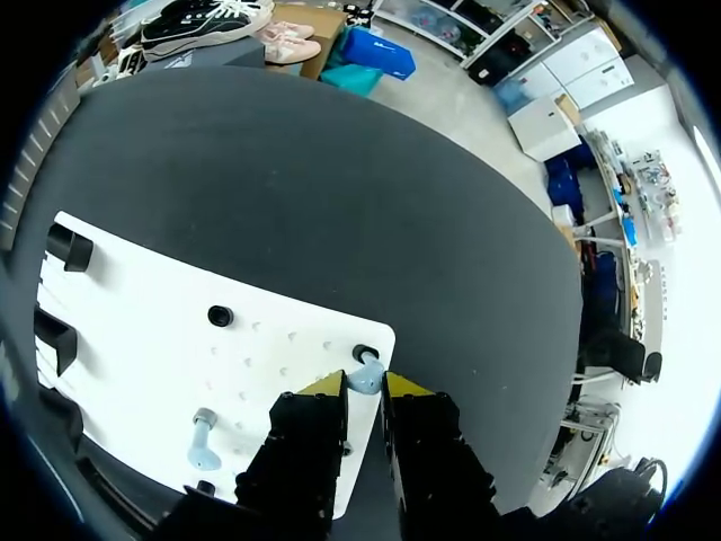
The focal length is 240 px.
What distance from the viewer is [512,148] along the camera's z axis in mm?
1612

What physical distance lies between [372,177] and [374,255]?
5.8cm

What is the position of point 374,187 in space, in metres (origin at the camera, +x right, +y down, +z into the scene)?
(0.006, -0.067, 0.158)

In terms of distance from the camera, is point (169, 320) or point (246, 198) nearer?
point (169, 320)

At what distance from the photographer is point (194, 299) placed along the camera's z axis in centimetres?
10.3

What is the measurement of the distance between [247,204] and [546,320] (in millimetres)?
326

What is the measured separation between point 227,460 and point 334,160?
0.687 ft

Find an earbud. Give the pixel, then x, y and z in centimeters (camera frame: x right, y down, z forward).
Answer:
(365, 379), at (0.0, 4.0, 9.2)

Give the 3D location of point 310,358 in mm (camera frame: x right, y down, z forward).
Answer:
(-30, 41, 122)

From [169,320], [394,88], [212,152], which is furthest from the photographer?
[394,88]

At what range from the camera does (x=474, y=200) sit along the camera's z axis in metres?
0.196

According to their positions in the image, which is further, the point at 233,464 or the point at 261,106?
the point at 261,106

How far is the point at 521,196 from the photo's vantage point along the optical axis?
235 millimetres

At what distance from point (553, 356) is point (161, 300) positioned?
1.305ft

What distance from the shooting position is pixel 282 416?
72mm

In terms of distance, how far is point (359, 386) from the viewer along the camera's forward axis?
9.1 centimetres

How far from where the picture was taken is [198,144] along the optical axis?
0.376ft

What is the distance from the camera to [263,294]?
0.117 meters
